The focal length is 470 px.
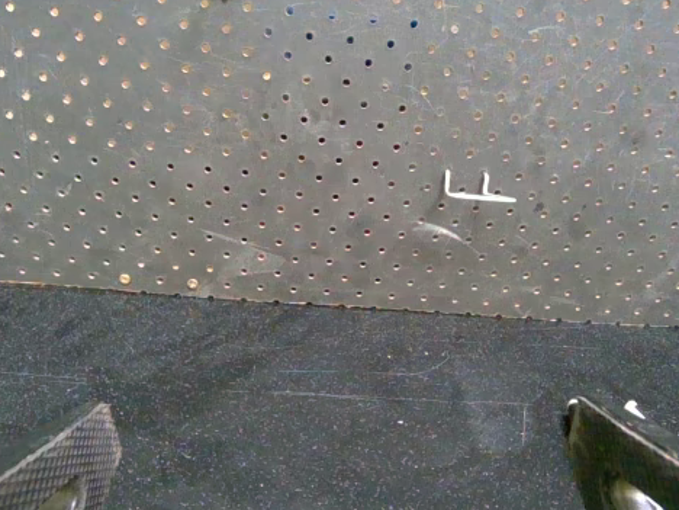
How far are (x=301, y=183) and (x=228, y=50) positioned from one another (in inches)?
3.88

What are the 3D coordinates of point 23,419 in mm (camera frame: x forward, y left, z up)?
(263, 180, -94)

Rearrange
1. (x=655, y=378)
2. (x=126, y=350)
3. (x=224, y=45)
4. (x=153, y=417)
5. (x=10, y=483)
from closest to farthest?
(x=10, y=483) < (x=153, y=417) < (x=224, y=45) < (x=126, y=350) < (x=655, y=378)

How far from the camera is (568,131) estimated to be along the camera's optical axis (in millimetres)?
326

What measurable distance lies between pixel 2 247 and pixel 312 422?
0.887 ft

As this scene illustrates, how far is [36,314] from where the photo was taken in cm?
33.7

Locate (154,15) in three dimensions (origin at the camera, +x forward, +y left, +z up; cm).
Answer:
(28.7, 11.4, 14.8)

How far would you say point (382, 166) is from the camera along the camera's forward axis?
1.093ft

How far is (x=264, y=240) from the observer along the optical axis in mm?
355

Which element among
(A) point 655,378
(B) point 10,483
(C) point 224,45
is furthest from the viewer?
(A) point 655,378

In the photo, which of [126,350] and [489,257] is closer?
[126,350]

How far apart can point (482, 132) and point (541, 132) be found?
41 mm

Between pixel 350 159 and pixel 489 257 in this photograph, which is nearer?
pixel 350 159

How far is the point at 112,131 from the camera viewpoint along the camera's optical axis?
31.5 cm

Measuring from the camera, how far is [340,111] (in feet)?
1.037

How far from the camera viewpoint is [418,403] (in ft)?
0.988

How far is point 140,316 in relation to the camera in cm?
34.7

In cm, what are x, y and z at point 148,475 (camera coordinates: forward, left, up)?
(24.3, 10.0, -11.5)

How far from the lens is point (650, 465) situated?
2.90 inches

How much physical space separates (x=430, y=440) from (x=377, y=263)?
0.138m

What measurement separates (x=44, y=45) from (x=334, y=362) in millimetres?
278

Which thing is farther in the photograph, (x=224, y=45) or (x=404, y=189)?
(x=404, y=189)

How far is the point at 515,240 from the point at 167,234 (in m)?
0.264
